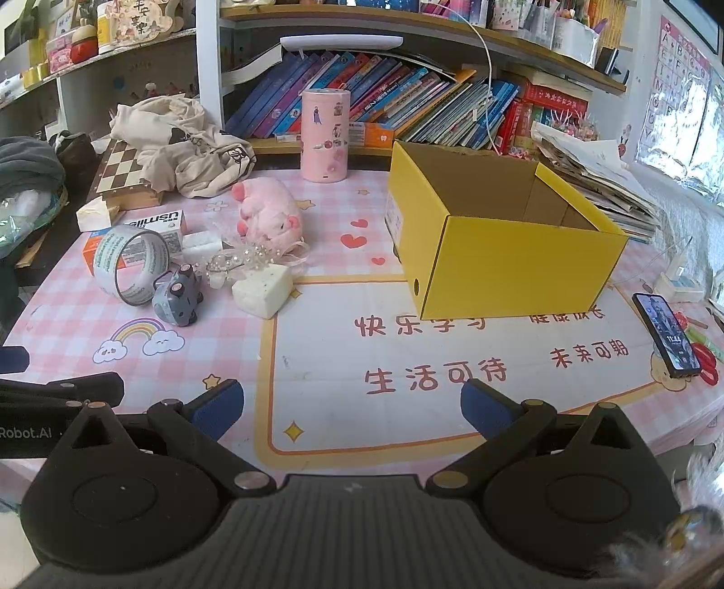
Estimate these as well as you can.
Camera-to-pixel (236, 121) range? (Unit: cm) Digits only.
61.7

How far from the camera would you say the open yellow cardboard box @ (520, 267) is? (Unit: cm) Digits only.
29.6

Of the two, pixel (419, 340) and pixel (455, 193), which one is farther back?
pixel (455, 193)

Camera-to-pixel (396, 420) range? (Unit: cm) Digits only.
25.2

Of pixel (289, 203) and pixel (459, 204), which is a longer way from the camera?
pixel (459, 204)

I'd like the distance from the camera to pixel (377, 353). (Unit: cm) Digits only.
30.1

